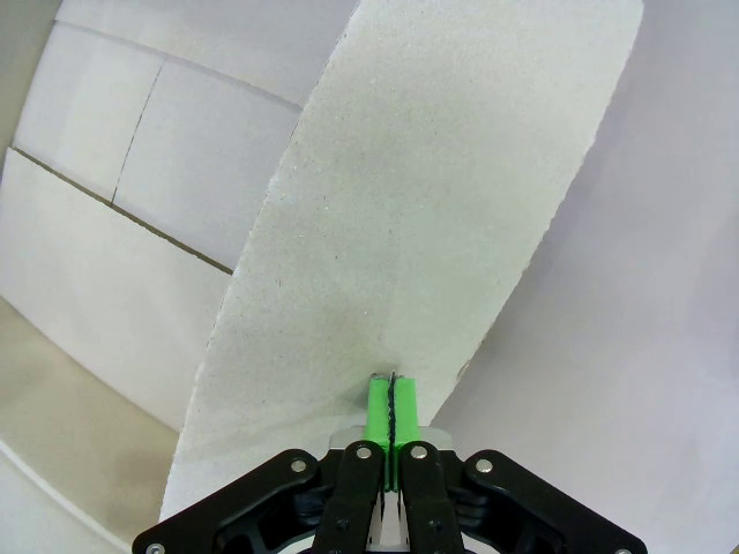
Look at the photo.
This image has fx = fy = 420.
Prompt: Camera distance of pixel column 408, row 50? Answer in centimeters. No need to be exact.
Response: It's about 11 centimeters away.

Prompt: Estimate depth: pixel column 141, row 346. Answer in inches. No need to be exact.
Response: Pixel column 141, row 346 sits about 9 inches away.

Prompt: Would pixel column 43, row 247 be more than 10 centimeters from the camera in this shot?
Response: Yes

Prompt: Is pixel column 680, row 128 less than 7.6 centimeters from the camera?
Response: No

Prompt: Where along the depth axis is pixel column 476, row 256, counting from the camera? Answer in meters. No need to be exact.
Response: Close to 0.13 meters.

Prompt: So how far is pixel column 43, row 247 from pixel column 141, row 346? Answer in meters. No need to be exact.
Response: Approximately 0.11 meters.

